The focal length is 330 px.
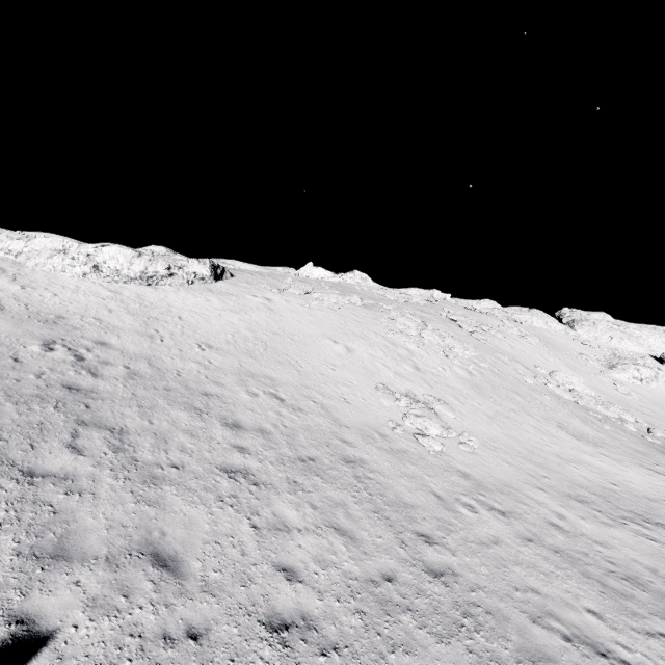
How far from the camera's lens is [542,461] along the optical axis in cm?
1595

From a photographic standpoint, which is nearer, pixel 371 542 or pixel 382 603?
pixel 382 603

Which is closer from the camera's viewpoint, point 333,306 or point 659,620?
point 659,620

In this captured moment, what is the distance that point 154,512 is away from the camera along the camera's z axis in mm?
7125

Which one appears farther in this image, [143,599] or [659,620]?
[659,620]

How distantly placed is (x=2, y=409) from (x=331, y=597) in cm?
929

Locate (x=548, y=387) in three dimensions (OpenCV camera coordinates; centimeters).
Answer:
(1719, 435, 2652)

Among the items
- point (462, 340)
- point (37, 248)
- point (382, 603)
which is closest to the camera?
point (382, 603)

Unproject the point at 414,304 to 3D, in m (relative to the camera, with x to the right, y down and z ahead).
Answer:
(9.20, -3.11, 37.50)

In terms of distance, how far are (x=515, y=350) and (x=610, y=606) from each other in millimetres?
28925

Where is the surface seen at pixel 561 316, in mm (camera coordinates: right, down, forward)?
(47588, -3345, 69062)

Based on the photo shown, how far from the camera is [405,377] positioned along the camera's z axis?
2023 centimetres

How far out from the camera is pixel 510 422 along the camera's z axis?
19.0 meters

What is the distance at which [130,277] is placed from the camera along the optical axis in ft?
75.5

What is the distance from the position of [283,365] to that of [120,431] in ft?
29.0

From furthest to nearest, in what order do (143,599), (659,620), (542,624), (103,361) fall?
(103,361) > (659,620) > (542,624) > (143,599)

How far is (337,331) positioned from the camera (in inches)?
945

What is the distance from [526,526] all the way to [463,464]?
302cm

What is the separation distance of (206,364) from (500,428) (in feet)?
50.7

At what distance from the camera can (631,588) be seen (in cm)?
924

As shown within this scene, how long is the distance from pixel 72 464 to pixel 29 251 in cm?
2275

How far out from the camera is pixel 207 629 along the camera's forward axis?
5359 mm

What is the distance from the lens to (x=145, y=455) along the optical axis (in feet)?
28.6
